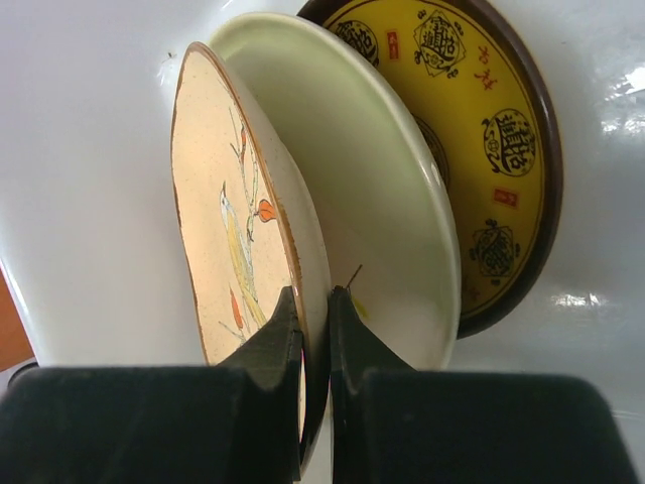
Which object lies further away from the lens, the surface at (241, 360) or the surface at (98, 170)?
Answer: The surface at (98, 170), by depth.
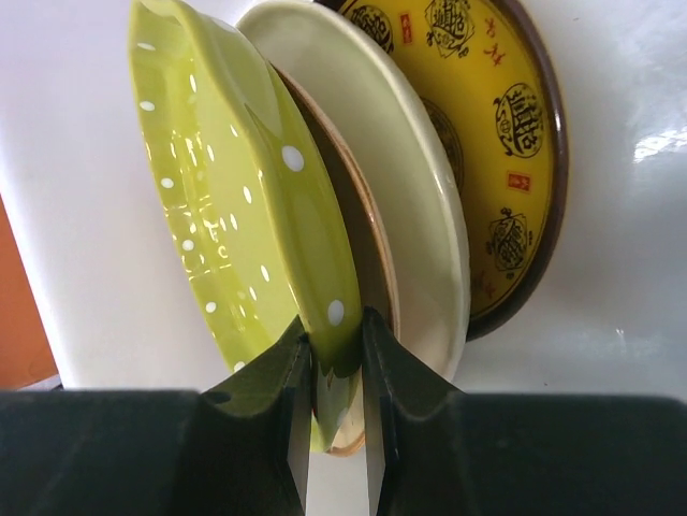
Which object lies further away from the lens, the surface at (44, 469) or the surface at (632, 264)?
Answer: The surface at (632, 264), by depth.
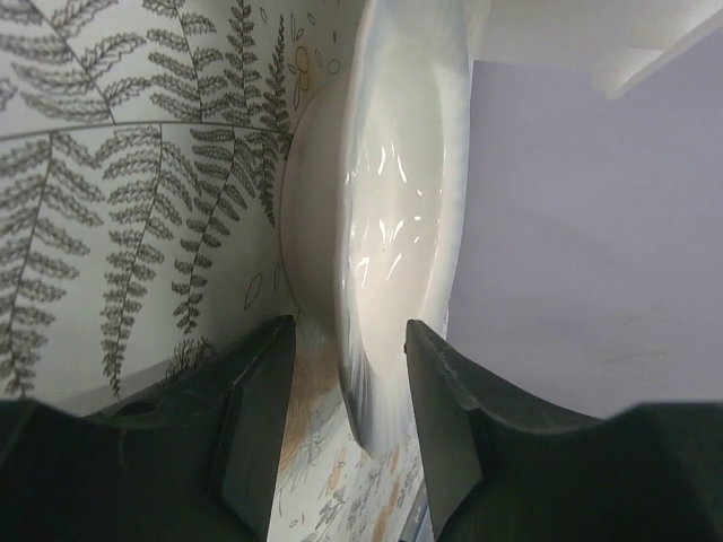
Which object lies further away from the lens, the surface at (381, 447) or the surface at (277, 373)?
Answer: The surface at (381, 447), by depth.
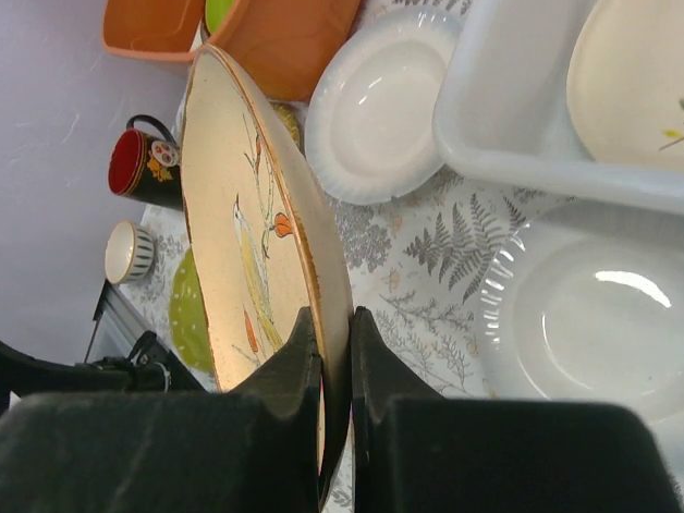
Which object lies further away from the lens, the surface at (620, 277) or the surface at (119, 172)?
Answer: The surface at (119, 172), by depth.
